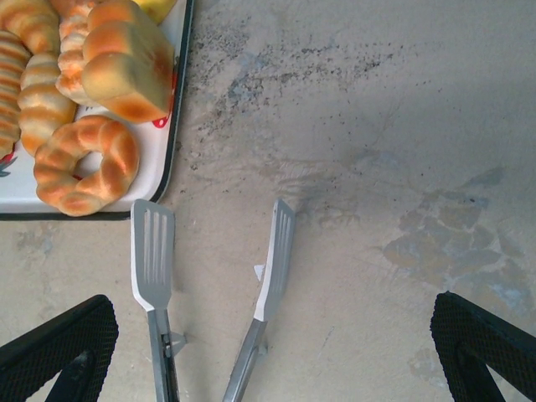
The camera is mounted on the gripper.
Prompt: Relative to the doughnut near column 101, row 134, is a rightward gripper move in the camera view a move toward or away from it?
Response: away from

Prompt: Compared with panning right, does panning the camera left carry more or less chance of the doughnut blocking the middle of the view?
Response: more

